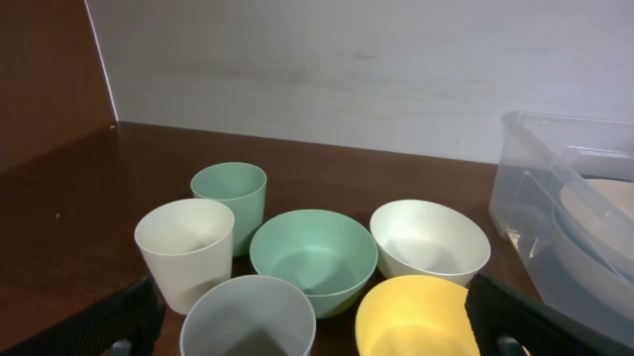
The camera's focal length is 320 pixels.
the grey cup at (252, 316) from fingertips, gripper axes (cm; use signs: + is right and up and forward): (-5, -12, 9)
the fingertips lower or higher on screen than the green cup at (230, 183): lower
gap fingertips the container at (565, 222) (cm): 28
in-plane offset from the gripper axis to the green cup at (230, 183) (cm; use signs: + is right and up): (-10, -10)
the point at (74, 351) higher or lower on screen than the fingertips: lower
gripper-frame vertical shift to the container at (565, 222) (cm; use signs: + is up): -8
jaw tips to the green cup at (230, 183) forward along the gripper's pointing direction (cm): 26
